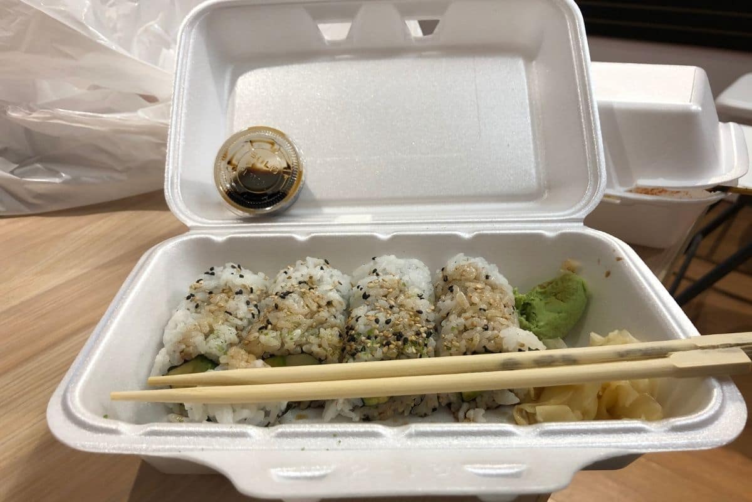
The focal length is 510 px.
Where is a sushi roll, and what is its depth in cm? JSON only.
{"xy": [477, 325], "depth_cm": 21.9}
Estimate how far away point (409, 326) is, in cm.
22.3
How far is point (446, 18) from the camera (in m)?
0.286
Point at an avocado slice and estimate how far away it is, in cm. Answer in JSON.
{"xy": [291, 361], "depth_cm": 22.3}
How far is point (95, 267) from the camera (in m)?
0.293
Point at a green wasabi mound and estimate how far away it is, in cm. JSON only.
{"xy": [553, 306], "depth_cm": 23.6}
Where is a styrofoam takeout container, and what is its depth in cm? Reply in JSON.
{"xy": [660, 150], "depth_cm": 26.7}
